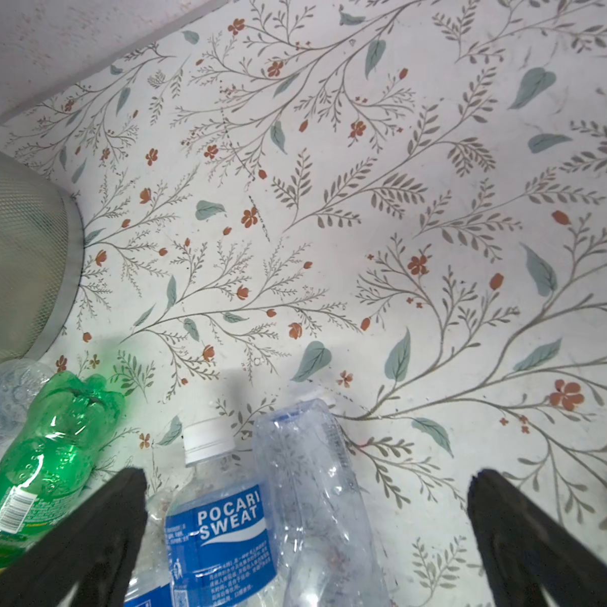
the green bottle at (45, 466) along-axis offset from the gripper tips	113 mm.
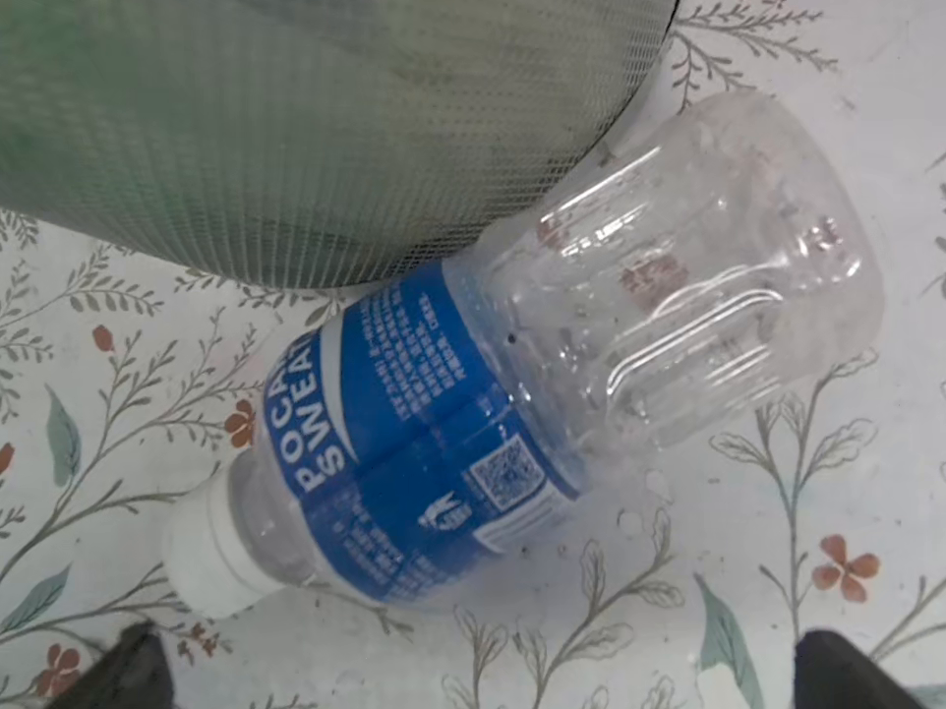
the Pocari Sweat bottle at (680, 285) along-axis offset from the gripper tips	98 mm.
